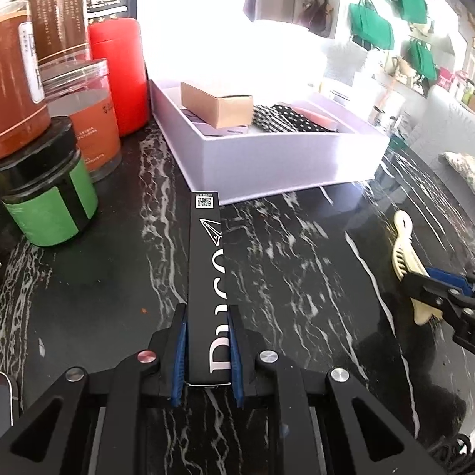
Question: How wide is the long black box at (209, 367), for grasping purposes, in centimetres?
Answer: 1.8 centimetres

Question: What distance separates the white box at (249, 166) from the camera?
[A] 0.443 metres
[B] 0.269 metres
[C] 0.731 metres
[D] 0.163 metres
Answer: D

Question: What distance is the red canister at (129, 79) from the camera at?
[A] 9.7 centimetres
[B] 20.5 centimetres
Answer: B

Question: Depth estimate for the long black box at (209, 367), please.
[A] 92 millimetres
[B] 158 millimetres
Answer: A

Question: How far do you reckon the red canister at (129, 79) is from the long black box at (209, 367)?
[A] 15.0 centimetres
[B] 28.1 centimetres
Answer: B

